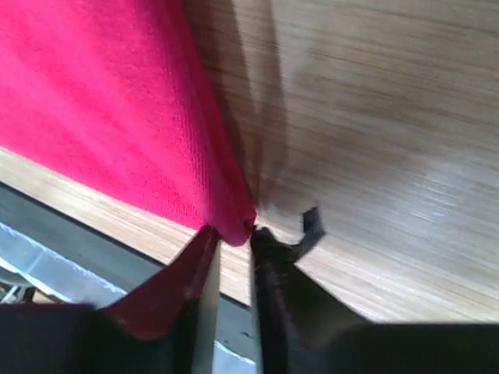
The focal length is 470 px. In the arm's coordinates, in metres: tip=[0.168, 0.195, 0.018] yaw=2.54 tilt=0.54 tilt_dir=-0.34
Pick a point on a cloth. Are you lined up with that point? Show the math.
Cloth: at (20, 12)
Where the gripper would land: (234, 233)
Gap right in the image ≈ -0.056 m
Gap up in the image ≈ 0.064 m
Image right, in the arm's axes = (cos(yaw), sin(yaw)) = (cos(2.54), sin(2.54)) = (-0.824, 0.566)
Image up, in the arm's axes = (-sin(yaw), cos(yaw)) = (-0.566, -0.824)
Move = gap right * image right + gap up * image up = -0.056 * (-0.824, 0.566) + 0.064 * (-0.566, -0.824) = (0.010, -0.084) m
Goal = tip + move = (0.168, 0.195) + (0.010, -0.084) = (0.178, 0.111) m
Distance to move = sqrt(0.010^2 + (-0.084)^2) = 0.085 m
Lined up (within 0.02 m)? 0.085 >= 0.02, so no
